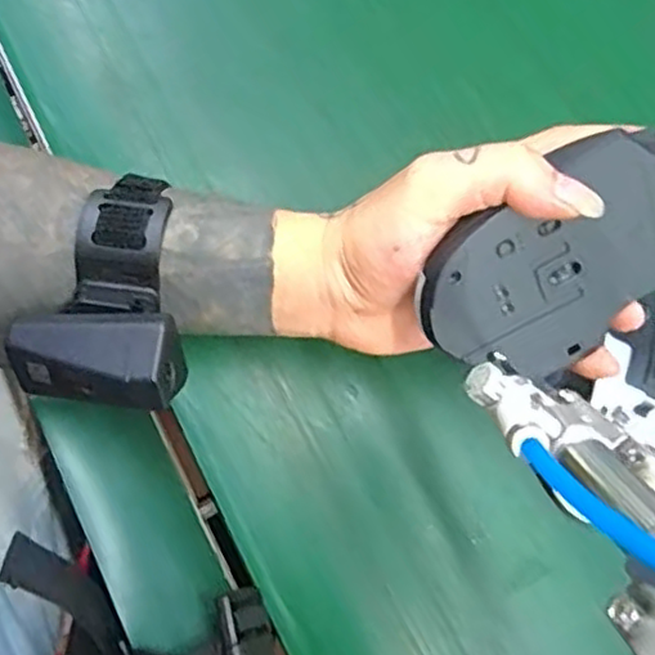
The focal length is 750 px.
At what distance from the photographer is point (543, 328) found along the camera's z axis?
305 millimetres

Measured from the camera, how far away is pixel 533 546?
1.274 ft

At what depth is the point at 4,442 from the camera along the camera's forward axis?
1.699ft

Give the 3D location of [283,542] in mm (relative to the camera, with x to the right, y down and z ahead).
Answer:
(-24, 99, 382)

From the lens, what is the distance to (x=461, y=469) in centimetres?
39.3

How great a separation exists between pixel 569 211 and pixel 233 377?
0.181 metres

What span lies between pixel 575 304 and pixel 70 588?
250 mm

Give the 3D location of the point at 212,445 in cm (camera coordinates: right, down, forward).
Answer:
(-5.7, 5.5, 37.3)

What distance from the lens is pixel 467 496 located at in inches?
15.42

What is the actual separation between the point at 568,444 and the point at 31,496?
431mm

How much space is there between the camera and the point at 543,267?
293mm

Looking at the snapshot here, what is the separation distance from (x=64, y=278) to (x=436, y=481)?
7.98 inches

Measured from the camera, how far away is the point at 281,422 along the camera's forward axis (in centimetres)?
38.2

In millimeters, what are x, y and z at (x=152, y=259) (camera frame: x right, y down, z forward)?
(-72, -28, 302)

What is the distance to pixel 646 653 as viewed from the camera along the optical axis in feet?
0.490

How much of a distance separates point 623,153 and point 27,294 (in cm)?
23.9

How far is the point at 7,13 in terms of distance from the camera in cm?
39.9

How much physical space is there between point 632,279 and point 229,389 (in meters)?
0.184
